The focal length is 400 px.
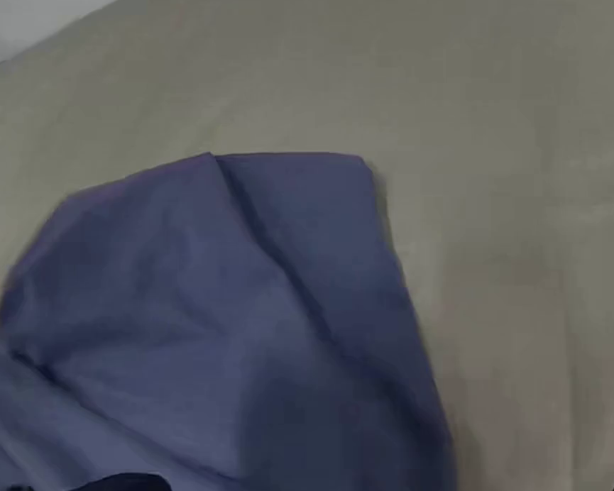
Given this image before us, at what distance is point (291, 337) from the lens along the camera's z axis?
0.149 metres

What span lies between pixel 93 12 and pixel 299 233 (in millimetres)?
1075

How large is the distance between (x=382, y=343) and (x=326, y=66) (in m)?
0.197

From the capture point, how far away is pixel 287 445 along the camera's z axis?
0.425 ft

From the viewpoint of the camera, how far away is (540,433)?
0.105 m

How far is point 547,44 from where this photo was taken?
0.698 feet

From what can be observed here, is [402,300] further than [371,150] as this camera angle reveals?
No

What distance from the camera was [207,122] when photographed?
0.849 ft

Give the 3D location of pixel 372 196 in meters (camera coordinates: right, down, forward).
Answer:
(0.028, -0.022, 0.176)

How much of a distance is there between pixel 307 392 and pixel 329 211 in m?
0.080

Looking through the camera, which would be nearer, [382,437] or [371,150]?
[382,437]

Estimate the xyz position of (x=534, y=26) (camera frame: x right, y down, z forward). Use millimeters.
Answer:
(150, -162, 229)

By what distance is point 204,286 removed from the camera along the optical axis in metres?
0.178

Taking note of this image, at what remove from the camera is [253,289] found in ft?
0.543

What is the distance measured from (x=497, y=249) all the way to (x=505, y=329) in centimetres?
3.4

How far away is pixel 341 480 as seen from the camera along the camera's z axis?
0.118 meters

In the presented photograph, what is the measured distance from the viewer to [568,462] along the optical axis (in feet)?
0.317

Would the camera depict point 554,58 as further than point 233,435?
Yes

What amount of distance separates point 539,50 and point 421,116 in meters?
0.103

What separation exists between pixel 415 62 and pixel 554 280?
16.8 centimetres

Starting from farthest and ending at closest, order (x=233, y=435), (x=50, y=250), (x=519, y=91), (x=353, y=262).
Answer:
(x=50, y=250) → (x=519, y=91) → (x=353, y=262) → (x=233, y=435)

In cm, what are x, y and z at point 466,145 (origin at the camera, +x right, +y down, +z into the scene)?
(7.5, -5.0, 18.0)

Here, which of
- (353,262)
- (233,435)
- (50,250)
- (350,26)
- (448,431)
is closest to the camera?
(448,431)
